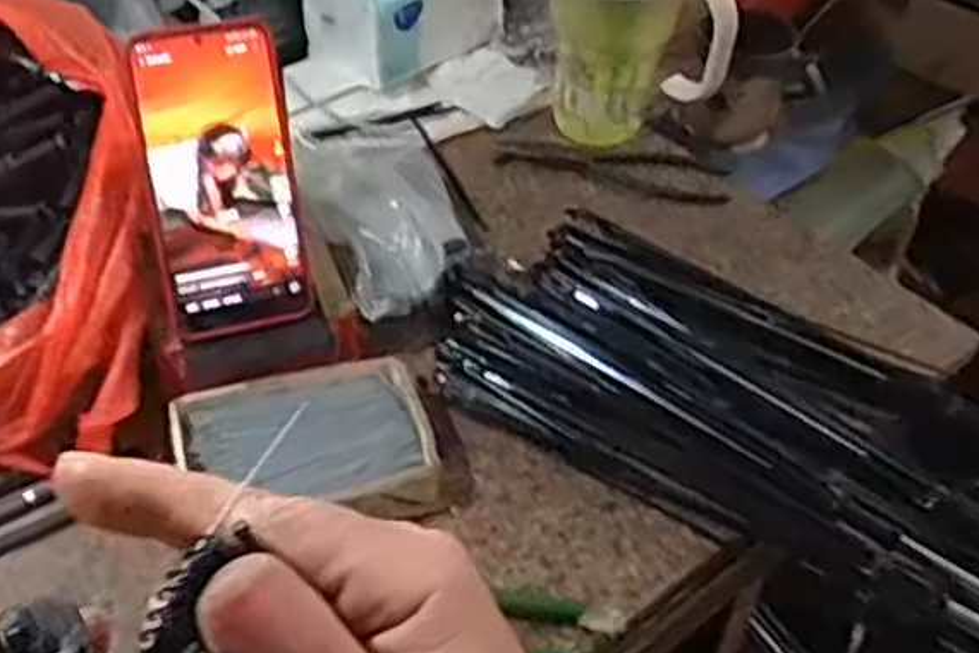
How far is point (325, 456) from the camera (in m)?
0.553
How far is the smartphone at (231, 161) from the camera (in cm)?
57.7
